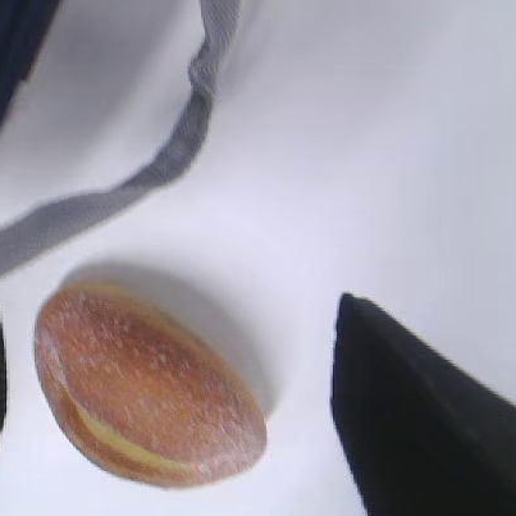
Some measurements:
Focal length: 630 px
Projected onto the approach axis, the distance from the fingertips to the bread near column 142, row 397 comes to 10 cm.
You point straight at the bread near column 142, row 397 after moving 1 cm to the left and 10 cm down.
